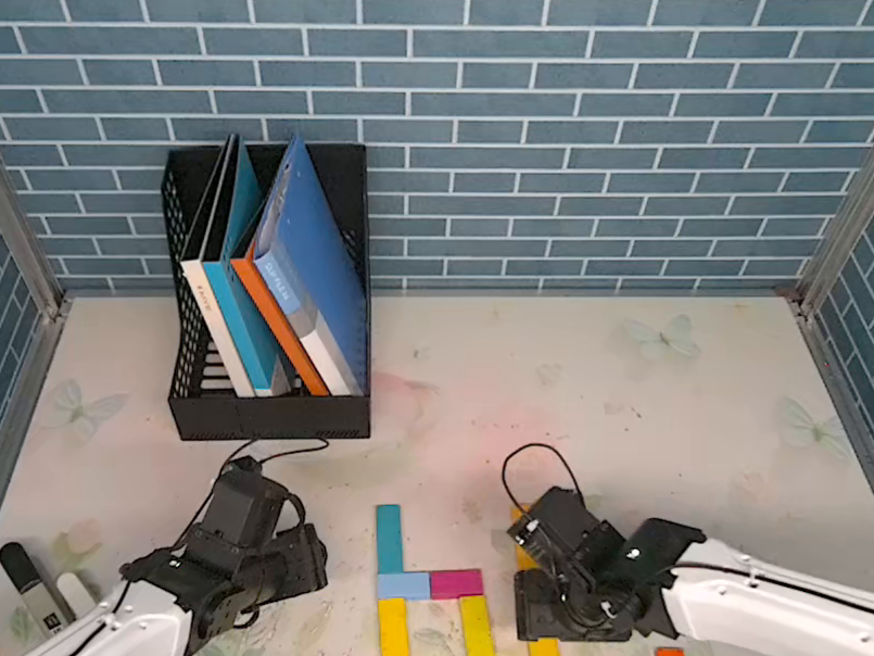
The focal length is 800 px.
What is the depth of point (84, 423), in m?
1.086
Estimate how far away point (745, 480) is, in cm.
103.4
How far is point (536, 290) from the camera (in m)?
1.284
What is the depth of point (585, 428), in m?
1.088
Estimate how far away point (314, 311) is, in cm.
94.5
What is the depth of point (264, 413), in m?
1.018
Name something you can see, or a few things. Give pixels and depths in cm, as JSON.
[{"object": "magenta block", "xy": [442, 584], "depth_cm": 91.9}, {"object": "teal long block", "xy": [390, 532], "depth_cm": 98.1}, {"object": "yellow long block", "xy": [394, 627], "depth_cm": 89.8}, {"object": "teal book", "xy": [267, 377], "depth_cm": 99.7}, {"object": "small black white device", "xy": [13, 560], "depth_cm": 89.4}, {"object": "white book", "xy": [218, 324], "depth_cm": 91.1}]
